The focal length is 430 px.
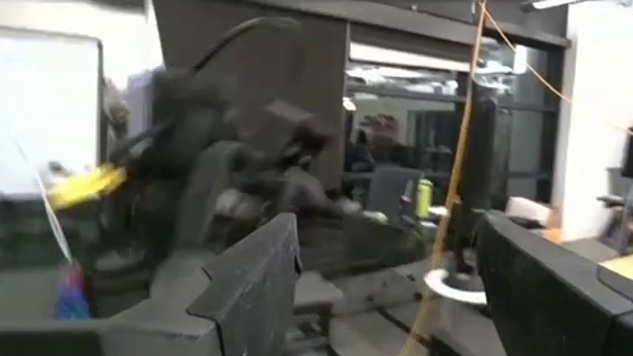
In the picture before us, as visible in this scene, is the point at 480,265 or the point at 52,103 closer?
the point at 480,265

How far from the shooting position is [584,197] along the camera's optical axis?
4.799m

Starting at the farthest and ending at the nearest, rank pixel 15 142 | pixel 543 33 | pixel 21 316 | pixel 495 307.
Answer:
1. pixel 543 33
2. pixel 15 142
3. pixel 21 316
4. pixel 495 307

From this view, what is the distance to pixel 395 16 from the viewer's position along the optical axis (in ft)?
12.102

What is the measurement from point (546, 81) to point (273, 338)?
5.792 metres

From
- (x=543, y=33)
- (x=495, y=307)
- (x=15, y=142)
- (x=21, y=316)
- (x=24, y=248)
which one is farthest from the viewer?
(x=543, y=33)

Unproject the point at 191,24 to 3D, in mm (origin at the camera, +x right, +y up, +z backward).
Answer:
(-882, 1092, -3064)

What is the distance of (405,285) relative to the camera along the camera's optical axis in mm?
3523

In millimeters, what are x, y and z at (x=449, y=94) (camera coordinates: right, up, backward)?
(1309, 820, -4093)

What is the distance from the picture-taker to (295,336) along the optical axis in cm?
273.1

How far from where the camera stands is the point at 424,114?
401.1 cm

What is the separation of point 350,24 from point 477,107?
77.61 inches

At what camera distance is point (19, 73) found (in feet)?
7.648

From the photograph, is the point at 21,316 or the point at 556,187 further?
the point at 556,187

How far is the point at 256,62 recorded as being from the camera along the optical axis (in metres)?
3.247

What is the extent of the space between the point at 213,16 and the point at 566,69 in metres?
4.120

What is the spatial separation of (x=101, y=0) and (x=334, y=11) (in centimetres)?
168.4

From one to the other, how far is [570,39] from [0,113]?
536.9 centimetres

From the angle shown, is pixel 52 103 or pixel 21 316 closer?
pixel 21 316

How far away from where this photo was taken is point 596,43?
4.612m

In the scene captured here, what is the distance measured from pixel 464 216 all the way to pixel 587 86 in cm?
377.7

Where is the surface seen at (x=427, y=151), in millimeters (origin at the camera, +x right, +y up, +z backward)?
(1062, 255, -4037)

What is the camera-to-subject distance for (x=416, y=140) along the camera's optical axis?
400.0 cm
